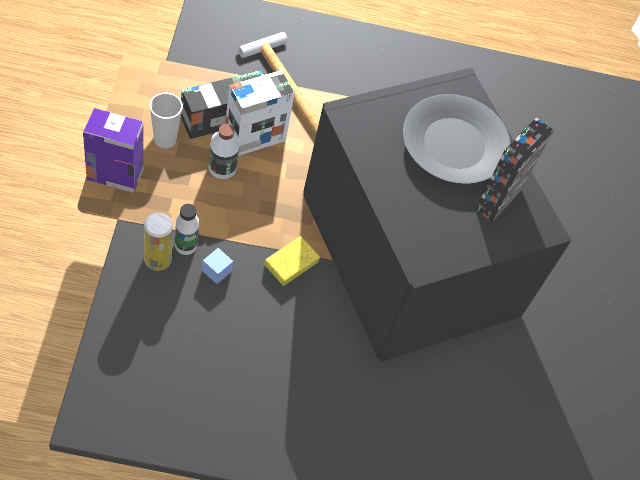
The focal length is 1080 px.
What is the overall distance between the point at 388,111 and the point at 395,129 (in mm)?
42

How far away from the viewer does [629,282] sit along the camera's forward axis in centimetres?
223.0

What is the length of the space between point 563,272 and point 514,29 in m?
1.532

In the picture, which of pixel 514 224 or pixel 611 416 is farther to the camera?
pixel 611 416

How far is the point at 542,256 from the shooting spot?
1.913 metres

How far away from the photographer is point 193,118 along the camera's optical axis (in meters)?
2.202

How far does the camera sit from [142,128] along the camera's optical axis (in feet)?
6.820

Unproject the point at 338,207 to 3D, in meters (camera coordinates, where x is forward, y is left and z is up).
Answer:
(2.043, -0.035, 0.061)

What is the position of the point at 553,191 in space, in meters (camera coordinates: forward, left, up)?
(2.323, -0.501, 0.104)

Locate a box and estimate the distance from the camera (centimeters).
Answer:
[514,169], 176.7 centimeters

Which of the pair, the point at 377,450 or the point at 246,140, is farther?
the point at 246,140

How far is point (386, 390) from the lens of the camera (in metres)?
2.030

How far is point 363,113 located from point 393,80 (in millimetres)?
463

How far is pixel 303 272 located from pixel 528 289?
0.435 metres

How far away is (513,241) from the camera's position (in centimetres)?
188.3

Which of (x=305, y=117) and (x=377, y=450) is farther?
(x=305, y=117)

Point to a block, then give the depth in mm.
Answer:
(217, 265), 2070 mm

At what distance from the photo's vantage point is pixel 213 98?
2.209m

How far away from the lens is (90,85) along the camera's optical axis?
3193mm
